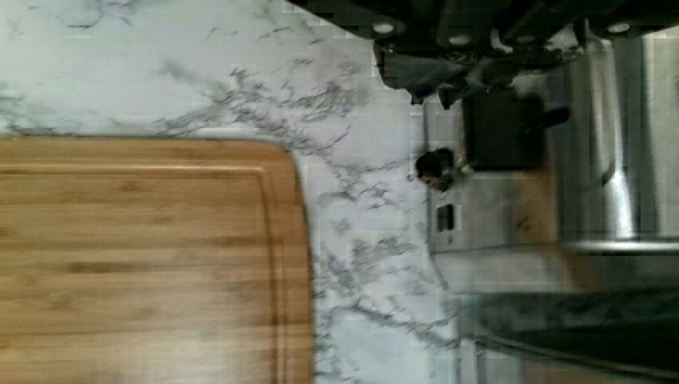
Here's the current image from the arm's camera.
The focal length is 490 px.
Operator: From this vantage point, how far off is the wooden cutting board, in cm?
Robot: The wooden cutting board appears at a camera distance of 31.2 cm.
